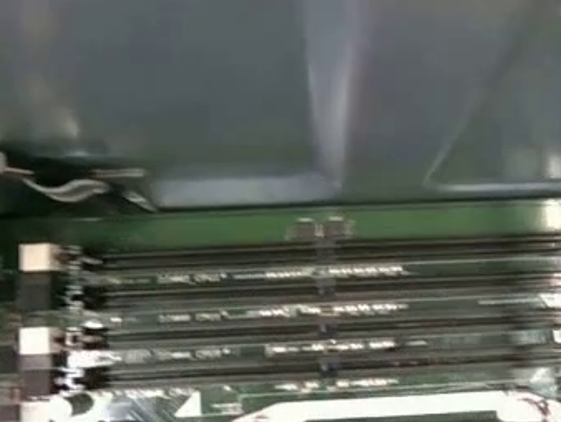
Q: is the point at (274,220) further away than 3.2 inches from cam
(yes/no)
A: yes
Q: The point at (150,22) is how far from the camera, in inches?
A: It's 3.6 inches away.
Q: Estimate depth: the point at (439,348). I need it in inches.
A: I'd estimate 6.8 inches.
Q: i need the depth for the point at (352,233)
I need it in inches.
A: Roughly 7.1 inches from the viewpoint.
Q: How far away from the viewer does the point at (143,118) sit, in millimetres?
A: Roughly 129 millimetres from the viewpoint.
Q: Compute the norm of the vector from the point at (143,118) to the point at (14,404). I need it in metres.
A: ~0.095 metres
